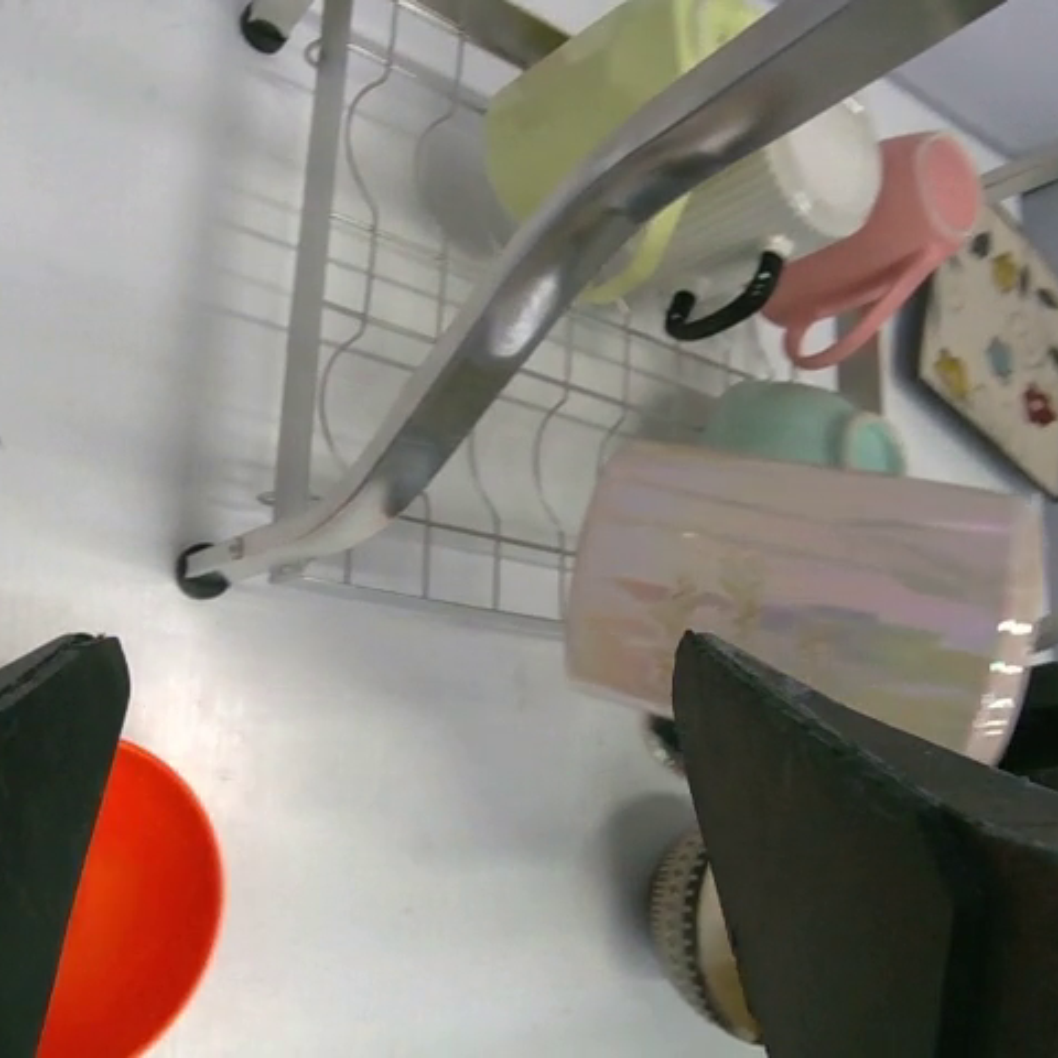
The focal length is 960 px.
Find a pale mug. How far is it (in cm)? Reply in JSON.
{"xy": [860, 574], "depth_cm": 24.9}
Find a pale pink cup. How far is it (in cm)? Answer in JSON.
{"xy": [873, 265], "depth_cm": 48.8}
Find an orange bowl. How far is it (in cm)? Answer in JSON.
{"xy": [146, 904], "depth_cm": 34.8}
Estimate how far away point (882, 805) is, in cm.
8.4
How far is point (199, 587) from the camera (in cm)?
39.5
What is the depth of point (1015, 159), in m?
0.758
